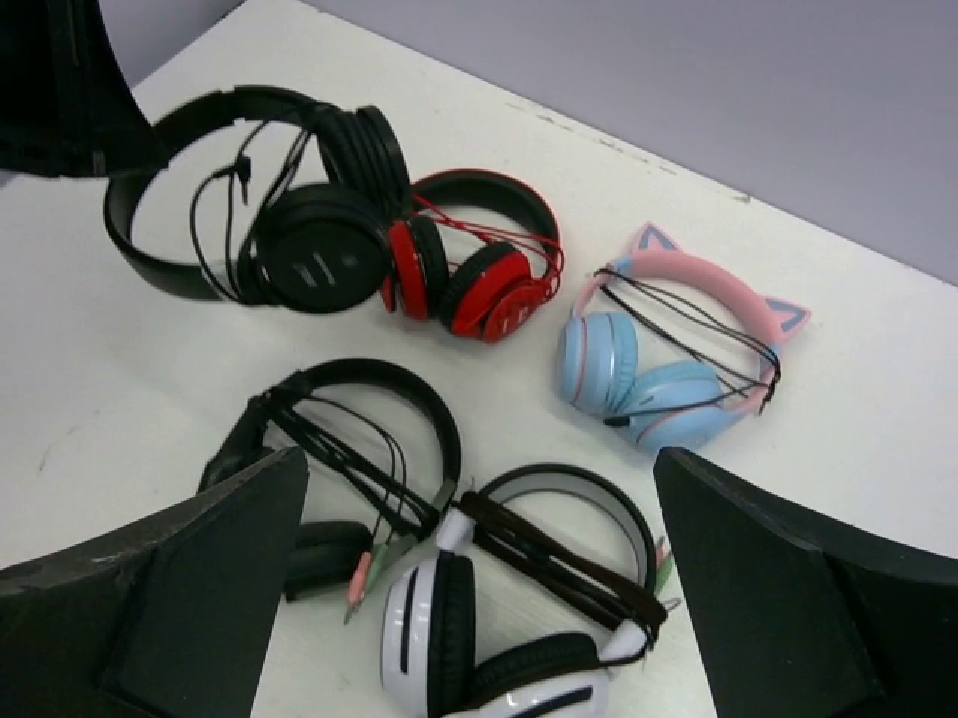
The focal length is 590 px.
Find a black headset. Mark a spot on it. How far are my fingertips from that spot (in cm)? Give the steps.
Where the fingertips would meet: at (478, 456), depth ≈ 14.9 cm
Black headset: at (331, 546), depth ≈ 38.2 cm
Ahead = object depth - fingertip depth = 38.2 - 14.9 = 23.3 cm
Right of the fingertips ≈ -9.9 cm
Down from the fingertips ≈ 9.6 cm
Distance = sqrt(ahead^2 + right^2 + down^2) = sqrt(23.3^2 + (-9.9)^2 + 9.6^2) = 27.1 cm
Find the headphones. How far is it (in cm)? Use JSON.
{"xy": [557, 673], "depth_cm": 32.8}
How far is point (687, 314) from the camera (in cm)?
50.3
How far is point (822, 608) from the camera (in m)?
0.077
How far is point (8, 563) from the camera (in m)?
0.431
